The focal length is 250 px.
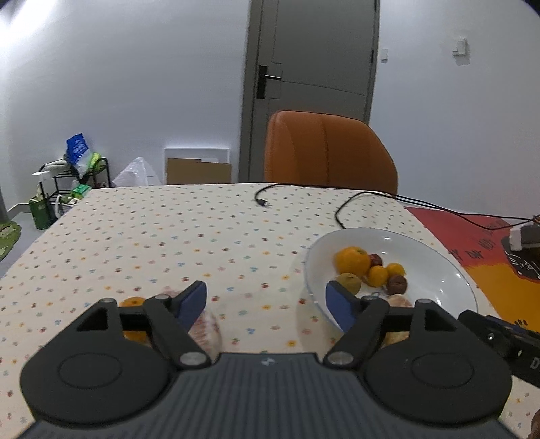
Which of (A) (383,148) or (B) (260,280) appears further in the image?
(A) (383,148)

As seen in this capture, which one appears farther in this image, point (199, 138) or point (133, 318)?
point (199, 138)

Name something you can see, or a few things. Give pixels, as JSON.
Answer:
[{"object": "small orange", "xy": [135, 336]}]

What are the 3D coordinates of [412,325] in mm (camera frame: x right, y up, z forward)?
(51, -35, 73)

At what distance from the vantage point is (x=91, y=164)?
140.7cm

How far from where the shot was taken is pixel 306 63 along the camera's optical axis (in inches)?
54.60

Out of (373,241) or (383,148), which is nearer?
(373,241)

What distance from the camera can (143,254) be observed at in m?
0.298

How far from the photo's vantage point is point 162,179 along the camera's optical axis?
166.3cm

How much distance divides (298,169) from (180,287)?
0.457 m

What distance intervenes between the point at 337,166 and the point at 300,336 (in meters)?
0.605

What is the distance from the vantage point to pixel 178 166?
160.6cm

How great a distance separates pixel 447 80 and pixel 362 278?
1139mm

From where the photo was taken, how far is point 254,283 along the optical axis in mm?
275

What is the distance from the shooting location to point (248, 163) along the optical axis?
66.85 inches

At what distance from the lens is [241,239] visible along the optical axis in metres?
0.347

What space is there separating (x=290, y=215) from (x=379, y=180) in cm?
45.7

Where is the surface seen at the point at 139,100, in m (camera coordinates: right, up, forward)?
(-0.871, 0.850, 1.392)
